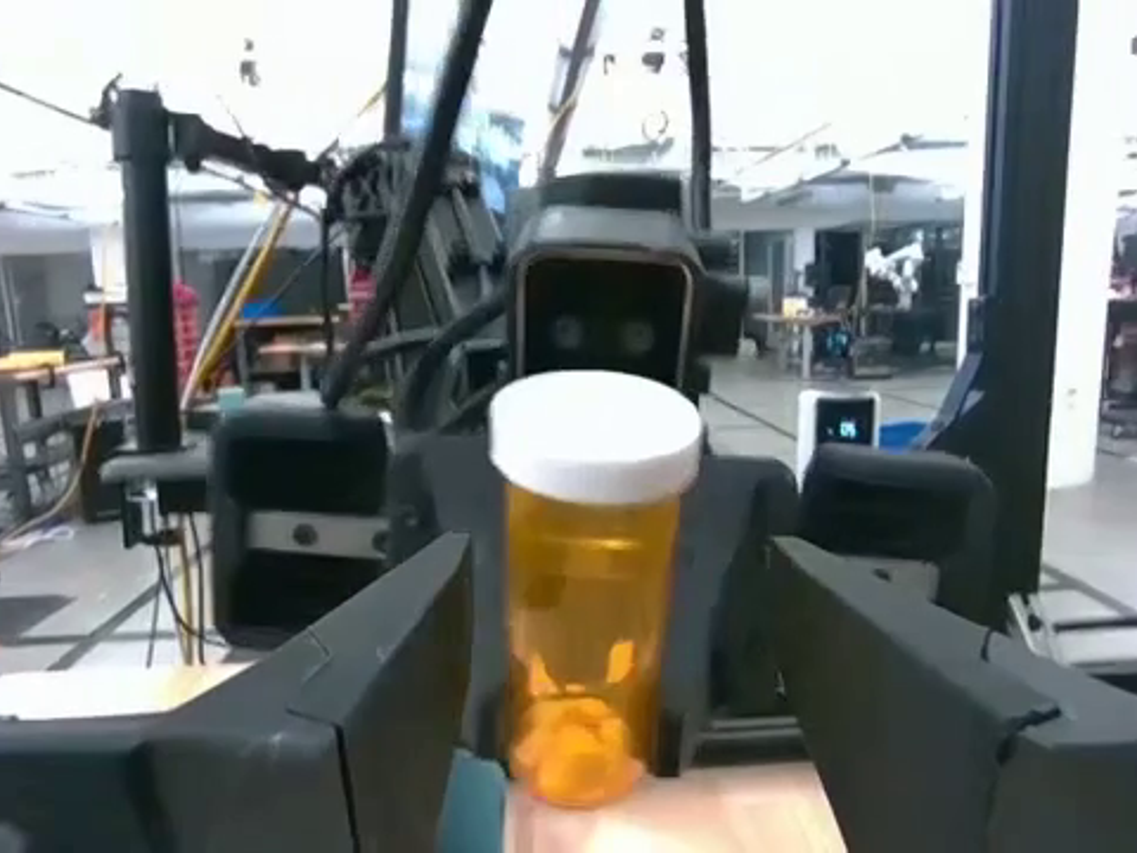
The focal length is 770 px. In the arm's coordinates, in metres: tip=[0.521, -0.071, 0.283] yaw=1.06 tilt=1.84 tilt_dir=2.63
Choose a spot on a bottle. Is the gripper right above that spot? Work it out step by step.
Bottle: at (591, 593)
Spot straight below the gripper: (624, 568)
Gap right in the picture ≈ -0.005 m
Gap up in the picture ≈ -0.002 m
Picture right, in the arm's axes = (cos(yaw), sin(yaw)) = (cos(1.06), sin(1.06)) = (0.489, 0.872)
Picture up, in the arm's axes = (-sin(yaw), cos(yaw)) = (-0.872, 0.489)
Move = gap right × picture right + gap up × picture up = -0.005 × (0.489, 0.872) + (-0.002) × (-0.872, 0.489) = (-0.001, -0.005) m
Target = tip + move = (0.521, -0.071) + (-0.001, -0.005) = (0.520, -0.076) m
Length of the move = √((-0.001)² + (-0.005)²) = 0.005 m
Lined up (within 0.02 m)? 0.005 < 0.02, so yes
